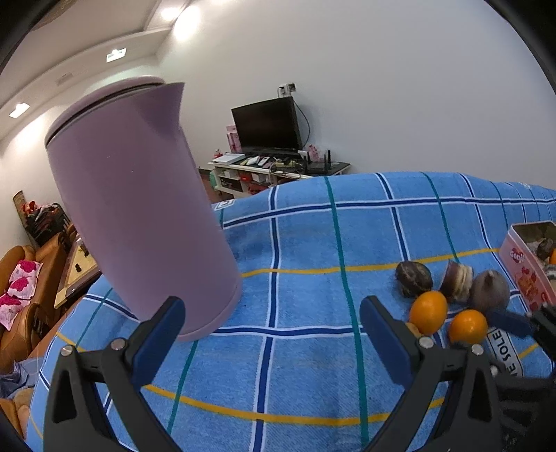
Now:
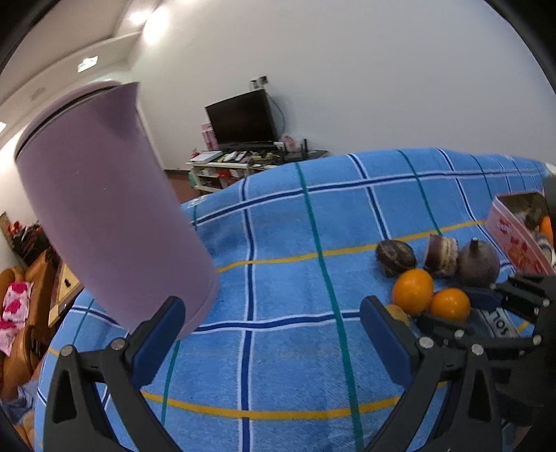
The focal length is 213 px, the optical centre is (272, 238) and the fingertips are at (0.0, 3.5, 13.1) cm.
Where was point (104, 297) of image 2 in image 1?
[122, 287]
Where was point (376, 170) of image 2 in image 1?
[401, 191]
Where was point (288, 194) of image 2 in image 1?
[317, 207]
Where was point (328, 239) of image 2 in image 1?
[352, 255]
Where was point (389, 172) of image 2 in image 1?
[413, 194]
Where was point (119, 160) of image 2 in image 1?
[159, 157]
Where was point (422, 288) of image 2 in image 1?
[436, 309]
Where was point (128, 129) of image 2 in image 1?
[170, 128]
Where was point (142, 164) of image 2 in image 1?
[179, 163]
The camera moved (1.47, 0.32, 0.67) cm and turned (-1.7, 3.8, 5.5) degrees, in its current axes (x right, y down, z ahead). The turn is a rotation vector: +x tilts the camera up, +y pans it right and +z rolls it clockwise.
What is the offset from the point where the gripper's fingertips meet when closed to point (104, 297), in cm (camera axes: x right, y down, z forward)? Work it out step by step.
Match in image 1: (122, 287)
Lens distortion: too large to triangulate
Depth: about 13.8 cm
Right of the camera: about -14.7 cm
Down from the camera: about 5.2 cm
From the fingertips = (right, down, depth) - fingertips = (-14.7, 5.2, 13.8) - (0.0, 3.5, 13.1) = (-14.7, 1.7, 0.7) cm
Between the fingers? no
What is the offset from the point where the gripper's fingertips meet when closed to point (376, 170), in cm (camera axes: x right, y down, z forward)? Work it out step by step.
Match in image 1: (401, 191)
Lens distortion: too large to triangulate
Depth: about 24.5 cm
Right of the camera: about 13.6 cm
Down from the camera: about -8.9 cm
From the fingertips = (right, down, depth) - fingertips = (13.6, -8.9, 24.5) - (0.0, 3.5, 13.1) = (13.6, -12.4, 11.4) cm
Between the fingers? no
